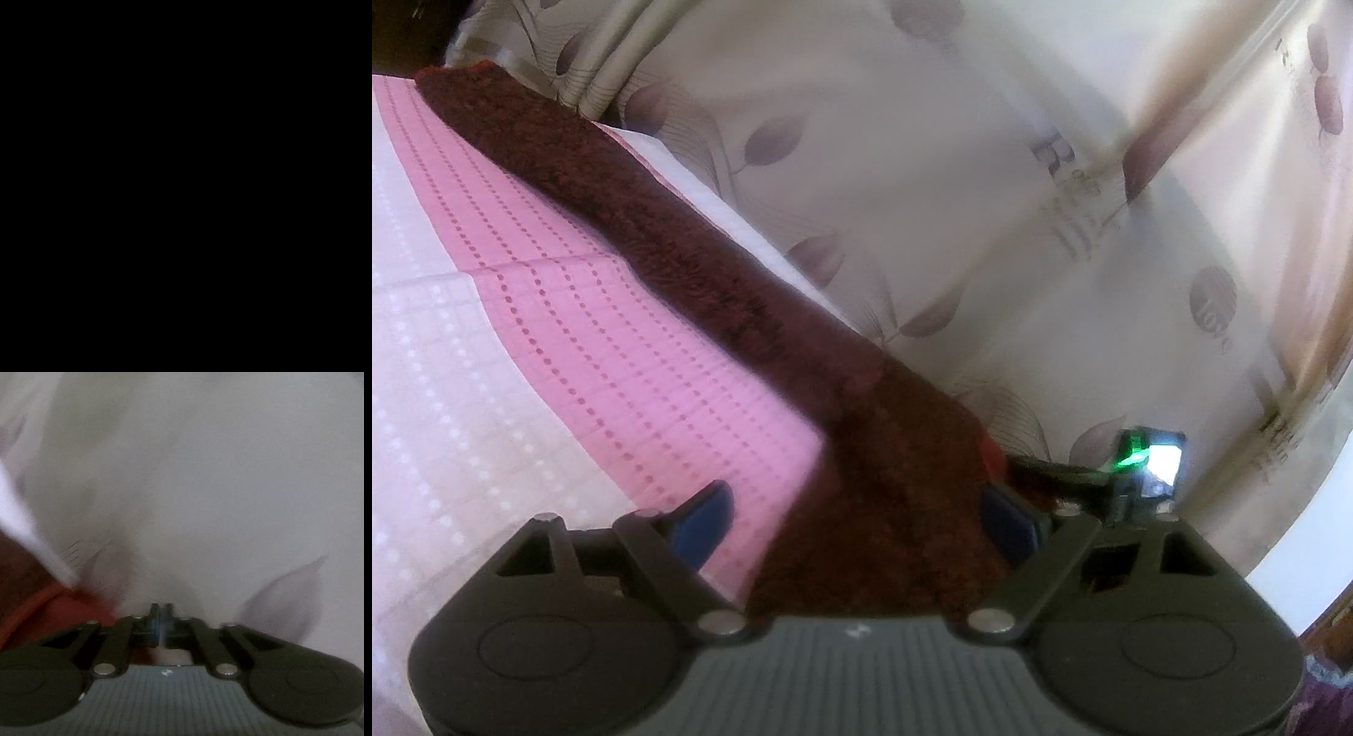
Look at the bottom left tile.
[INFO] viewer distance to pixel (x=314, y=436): 128 mm
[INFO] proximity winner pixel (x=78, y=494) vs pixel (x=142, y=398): pixel (x=142, y=398)
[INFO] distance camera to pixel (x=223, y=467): 170 mm
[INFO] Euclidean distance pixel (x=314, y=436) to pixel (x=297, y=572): 117 mm
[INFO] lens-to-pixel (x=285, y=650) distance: 64 mm
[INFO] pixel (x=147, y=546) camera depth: 219 mm
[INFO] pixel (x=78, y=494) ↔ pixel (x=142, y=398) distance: 146 mm
